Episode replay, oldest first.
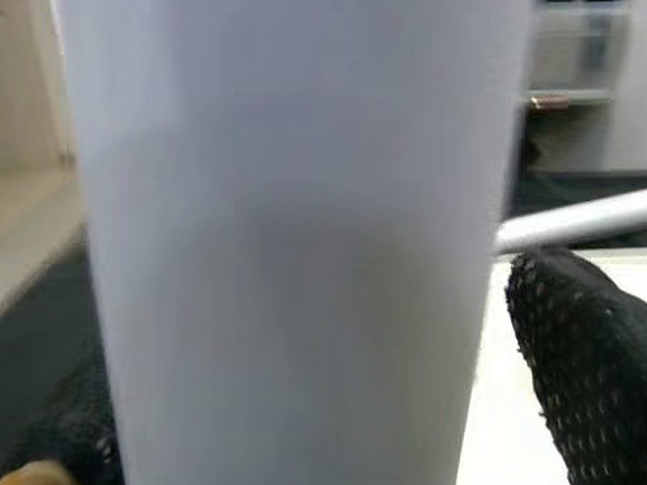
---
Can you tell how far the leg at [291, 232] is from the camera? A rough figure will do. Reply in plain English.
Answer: The depth is 5 centimetres.
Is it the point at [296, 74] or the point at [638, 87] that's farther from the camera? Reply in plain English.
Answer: The point at [638, 87], I'd say.
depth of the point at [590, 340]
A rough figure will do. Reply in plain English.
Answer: Its depth is about 7 centimetres.
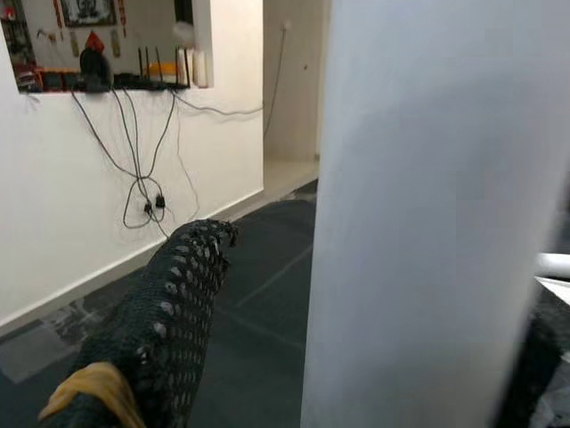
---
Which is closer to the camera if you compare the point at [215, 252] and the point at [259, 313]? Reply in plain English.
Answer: The point at [215, 252] is nearer.
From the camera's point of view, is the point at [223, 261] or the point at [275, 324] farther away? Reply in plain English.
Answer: The point at [275, 324], I'd say.
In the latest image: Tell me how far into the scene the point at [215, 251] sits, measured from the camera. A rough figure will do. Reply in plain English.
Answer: The point at [215, 251] sits about 8 centimetres away.
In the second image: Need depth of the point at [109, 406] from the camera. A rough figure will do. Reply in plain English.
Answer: I'd estimate 6 centimetres.
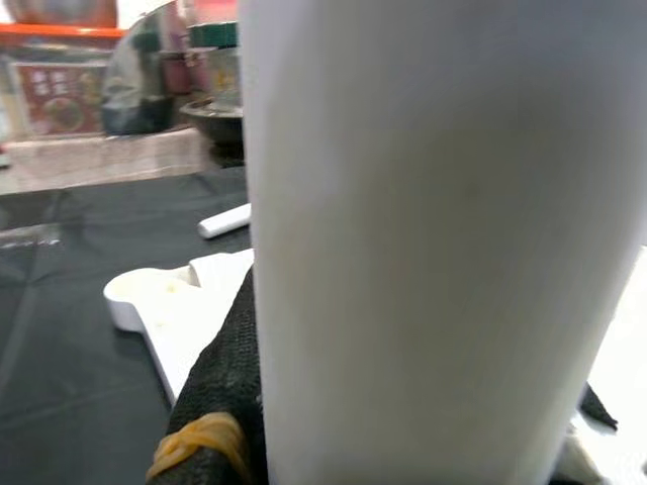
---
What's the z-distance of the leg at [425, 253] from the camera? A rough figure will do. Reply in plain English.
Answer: Around 5 centimetres.
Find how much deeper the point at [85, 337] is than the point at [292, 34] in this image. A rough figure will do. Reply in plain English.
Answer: The point at [85, 337] is farther by 30 centimetres.
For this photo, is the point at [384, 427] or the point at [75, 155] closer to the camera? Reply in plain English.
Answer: The point at [384, 427] is nearer the lens.
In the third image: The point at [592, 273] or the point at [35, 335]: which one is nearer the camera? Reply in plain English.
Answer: That's the point at [592, 273].
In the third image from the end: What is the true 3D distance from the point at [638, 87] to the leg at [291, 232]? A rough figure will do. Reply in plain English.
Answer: It comes to 95 centimetres.
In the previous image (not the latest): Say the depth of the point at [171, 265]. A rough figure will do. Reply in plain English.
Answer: I'd estimate 7 centimetres.
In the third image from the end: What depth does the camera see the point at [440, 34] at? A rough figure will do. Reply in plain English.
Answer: It's roughly 5 centimetres from the lens.
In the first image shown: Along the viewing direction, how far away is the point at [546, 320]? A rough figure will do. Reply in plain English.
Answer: Roughly 8 centimetres.
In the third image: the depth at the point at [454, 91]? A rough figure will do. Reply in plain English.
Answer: The depth is 4 centimetres.
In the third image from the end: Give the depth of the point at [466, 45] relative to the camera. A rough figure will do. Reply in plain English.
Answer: 5 centimetres or so.
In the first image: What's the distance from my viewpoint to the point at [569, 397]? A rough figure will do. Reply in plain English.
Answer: It's about 8 centimetres away.
